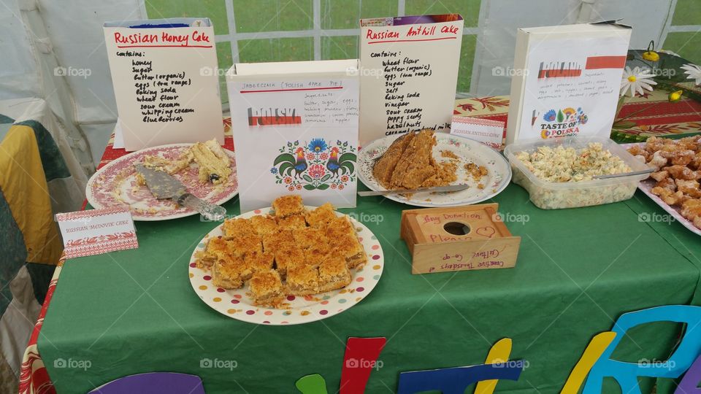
The breadth of the white paper card at 296,131 is about 21.3 cm.
The physical length of the plastic food container comes to roughly 25.0 cm.
The photo places the white paper card at 296,131 at a depth of 111.2 cm.
Of the plastic food container and the polka dot plate at 294,304, the camera is farther from the plastic food container.
The object referred to as the polka dot plate at 294,304 is roughly 27.4 cm long.
